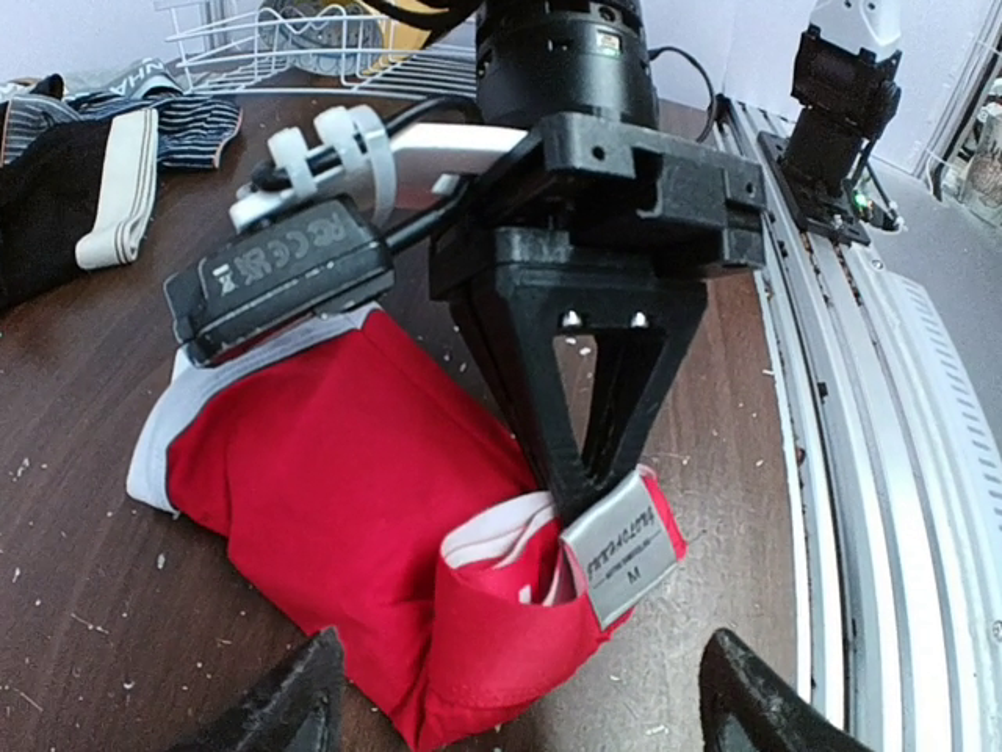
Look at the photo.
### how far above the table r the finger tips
0.060 metres

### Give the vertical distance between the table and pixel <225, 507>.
0.020 metres

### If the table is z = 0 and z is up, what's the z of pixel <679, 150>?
0.122 metres

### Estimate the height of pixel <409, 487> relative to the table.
0.028 metres

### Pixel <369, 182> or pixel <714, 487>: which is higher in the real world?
Pixel <369, 182>

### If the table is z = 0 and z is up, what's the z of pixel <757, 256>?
0.099 metres

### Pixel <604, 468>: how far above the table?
0.038 metres

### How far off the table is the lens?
0.164 metres

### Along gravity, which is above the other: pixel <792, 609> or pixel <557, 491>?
Pixel <557, 491>

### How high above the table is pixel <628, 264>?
0.087 metres

